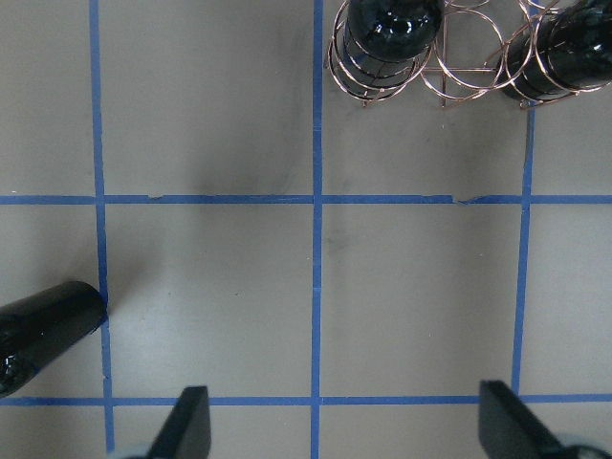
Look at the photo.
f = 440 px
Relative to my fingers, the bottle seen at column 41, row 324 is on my left.
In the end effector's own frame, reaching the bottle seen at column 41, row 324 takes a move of 9.8 inches to the left, 1.9 inches down and 9.0 inches forward.
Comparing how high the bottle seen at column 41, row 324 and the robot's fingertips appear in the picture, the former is higher.
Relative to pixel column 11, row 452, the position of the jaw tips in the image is higher.
